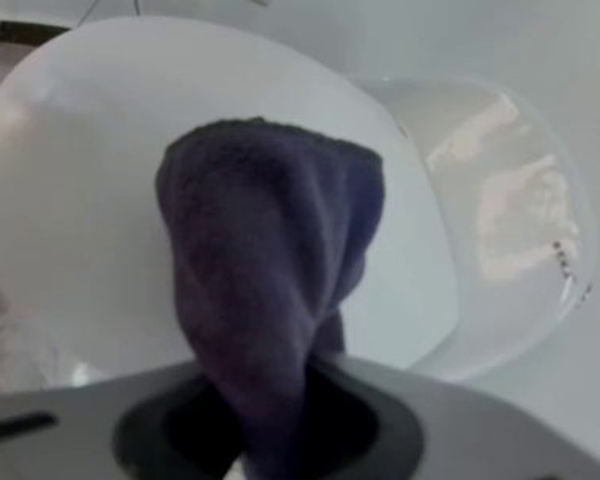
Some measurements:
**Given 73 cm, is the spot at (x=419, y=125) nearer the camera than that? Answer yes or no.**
Yes

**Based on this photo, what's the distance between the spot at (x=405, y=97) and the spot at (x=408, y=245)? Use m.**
About 0.27 m, straight-line.

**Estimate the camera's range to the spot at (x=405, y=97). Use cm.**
The depth is 33 cm.

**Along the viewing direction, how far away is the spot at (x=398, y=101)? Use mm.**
The camera is 333 mm from the spot at (x=398, y=101).

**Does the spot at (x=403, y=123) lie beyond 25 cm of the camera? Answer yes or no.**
Yes

